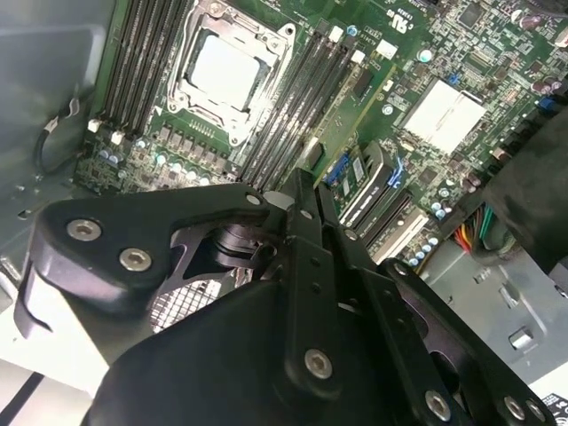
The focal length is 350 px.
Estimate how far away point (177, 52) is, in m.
0.26
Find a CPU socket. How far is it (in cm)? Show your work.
Position in the image: (233, 61)
Edges: (178, 57), (275, 89)
Apparent span = √((275 - 178)² + (89 - 57)²) = 102 px
Physical span ≈ 7.6 cm
Distance from the camera = focal length × physical span / apparent span = 350 × 7.6 / 102 = 26.1 cm
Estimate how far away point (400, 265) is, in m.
0.12
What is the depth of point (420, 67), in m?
0.25
